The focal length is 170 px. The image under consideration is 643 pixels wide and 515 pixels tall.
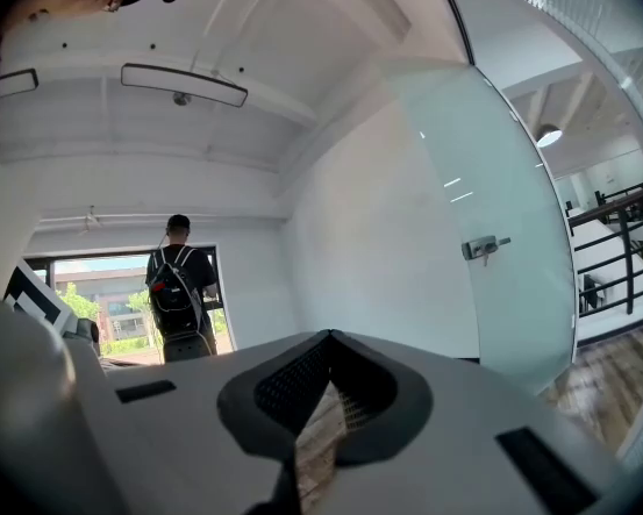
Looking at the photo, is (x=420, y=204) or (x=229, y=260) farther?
(x=229, y=260)

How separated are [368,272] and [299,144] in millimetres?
2247

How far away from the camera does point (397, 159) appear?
1.34 m

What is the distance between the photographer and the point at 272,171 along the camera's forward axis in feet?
9.70

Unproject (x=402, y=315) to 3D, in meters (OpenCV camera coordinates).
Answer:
(0.741, 0.547, 1.497)

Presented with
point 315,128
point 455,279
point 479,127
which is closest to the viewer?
point 479,127

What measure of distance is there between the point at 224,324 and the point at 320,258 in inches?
67.82

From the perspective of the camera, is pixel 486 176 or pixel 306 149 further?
pixel 306 149

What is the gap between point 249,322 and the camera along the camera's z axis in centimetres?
244.2

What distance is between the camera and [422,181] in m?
1.22

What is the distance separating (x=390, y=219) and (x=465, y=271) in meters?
0.77

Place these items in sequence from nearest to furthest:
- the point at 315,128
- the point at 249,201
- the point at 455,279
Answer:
the point at 455,279
the point at 315,128
the point at 249,201

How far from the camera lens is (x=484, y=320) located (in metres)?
0.68

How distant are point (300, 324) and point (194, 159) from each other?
10.110 feet

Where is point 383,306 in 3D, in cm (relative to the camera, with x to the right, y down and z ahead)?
(59.8, 48.7, 164.6)

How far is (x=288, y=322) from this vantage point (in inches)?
109.85

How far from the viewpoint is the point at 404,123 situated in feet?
4.00

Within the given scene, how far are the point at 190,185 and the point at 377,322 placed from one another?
3.00 meters

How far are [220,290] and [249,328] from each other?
693mm

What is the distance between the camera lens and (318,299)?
2.37 m

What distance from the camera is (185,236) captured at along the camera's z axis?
1.33 meters

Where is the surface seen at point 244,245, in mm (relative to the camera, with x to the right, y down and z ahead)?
(-1186, -168, 2614)
